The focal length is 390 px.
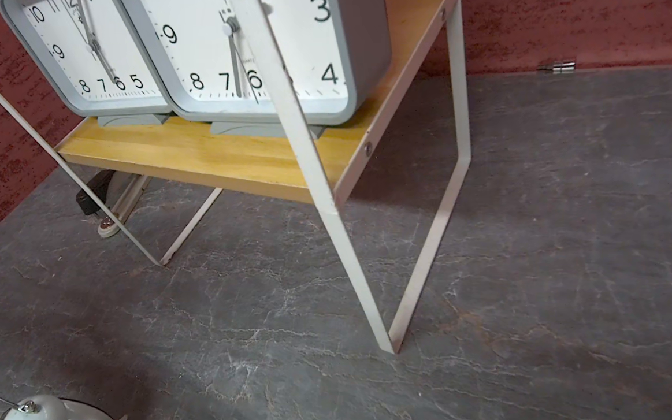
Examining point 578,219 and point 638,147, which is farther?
point 638,147

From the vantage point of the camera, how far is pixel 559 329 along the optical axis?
279 mm

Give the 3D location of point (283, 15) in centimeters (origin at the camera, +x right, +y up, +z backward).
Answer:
(-2.7, 8.8, -19.6)

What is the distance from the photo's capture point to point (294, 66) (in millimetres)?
211

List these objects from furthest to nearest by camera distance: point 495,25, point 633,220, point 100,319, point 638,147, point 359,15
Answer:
1. point 495,25
2. point 100,319
3. point 638,147
4. point 633,220
5. point 359,15

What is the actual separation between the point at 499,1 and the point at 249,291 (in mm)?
403

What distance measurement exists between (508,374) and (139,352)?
324mm

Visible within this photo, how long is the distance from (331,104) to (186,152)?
0.109m

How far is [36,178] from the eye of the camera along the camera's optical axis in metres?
0.718

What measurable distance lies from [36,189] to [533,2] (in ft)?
2.634

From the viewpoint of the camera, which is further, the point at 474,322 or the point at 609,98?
the point at 609,98

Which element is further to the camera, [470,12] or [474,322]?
[470,12]

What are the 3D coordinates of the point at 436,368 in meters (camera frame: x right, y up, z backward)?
(0.071, -0.107, -0.281)

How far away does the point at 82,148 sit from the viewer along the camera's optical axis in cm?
31.3

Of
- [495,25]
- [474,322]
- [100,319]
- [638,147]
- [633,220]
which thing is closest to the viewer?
[474,322]

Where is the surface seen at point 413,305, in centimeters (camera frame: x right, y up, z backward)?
(6.1, -7.2, -31.6)

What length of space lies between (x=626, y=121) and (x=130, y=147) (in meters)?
0.430

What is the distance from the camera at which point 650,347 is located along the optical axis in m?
0.258

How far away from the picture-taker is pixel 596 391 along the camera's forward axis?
0.818 feet

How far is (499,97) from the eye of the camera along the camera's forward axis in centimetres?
45.7

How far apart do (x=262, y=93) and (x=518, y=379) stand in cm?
23.8

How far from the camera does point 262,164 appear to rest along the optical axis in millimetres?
221

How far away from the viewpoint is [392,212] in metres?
0.391
